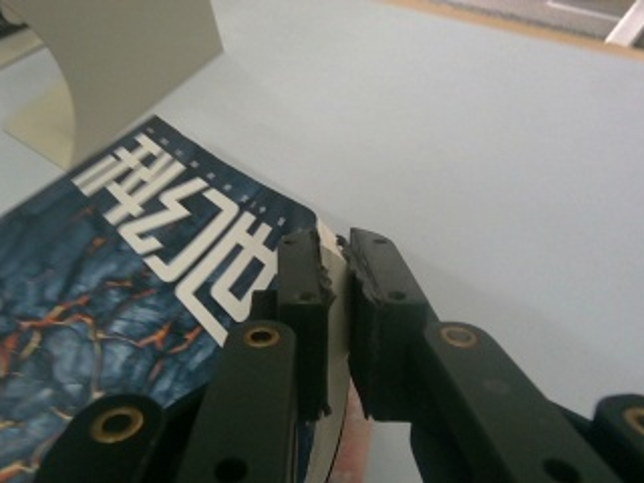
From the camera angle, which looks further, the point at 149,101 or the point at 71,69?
the point at 149,101

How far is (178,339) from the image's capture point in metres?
0.158

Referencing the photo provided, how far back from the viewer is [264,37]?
0.312 metres

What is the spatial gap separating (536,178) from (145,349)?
7.64 inches

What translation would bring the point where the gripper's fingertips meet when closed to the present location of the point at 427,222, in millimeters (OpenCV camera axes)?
(48, -15, 97)

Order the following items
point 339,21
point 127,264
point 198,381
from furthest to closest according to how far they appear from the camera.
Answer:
point 339,21 > point 127,264 > point 198,381

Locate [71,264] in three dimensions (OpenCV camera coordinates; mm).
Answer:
(-108, 10, 181)

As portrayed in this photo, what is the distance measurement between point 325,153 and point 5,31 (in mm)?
306

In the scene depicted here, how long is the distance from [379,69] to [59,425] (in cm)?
25.3

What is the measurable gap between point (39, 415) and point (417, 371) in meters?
0.137

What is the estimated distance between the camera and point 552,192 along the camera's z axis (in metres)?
0.215

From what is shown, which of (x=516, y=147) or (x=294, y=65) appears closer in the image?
(x=516, y=147)

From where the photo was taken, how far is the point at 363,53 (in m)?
0.291

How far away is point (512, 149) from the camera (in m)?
0.232

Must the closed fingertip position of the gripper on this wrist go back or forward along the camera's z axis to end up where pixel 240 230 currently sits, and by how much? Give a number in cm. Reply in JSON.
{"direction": "forward", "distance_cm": 7.6}

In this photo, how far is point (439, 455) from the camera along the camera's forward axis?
6.6 cm

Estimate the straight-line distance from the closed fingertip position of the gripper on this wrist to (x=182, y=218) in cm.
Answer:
10.5

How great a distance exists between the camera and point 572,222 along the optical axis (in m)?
0.205

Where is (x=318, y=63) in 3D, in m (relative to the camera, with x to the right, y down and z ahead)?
(-0.002, -0.118, 0.289)

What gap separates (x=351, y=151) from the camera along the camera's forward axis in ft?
0.785

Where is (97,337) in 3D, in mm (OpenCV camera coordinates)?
(-85, 36, 160)

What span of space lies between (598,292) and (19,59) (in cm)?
40.9

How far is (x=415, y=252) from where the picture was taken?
201mm

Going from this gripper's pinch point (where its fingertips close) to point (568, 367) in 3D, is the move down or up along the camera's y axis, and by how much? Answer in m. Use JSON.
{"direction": "down", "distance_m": 0.040}

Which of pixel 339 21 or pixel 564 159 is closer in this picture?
pixel 564 159

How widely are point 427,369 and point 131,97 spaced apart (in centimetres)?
25.5

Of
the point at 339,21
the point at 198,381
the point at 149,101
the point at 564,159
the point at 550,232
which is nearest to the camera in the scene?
the point at 198,381
